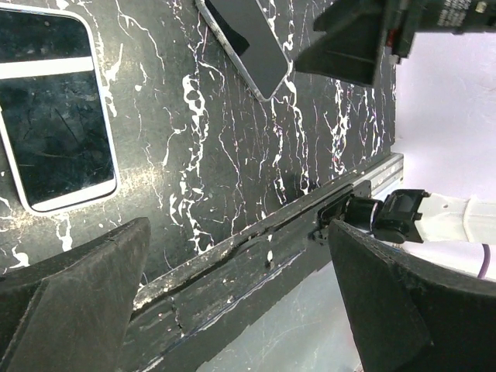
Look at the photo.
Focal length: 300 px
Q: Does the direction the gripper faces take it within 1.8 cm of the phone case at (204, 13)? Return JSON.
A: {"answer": false}
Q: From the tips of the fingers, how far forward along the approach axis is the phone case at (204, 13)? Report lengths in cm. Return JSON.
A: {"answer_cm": 26.3}
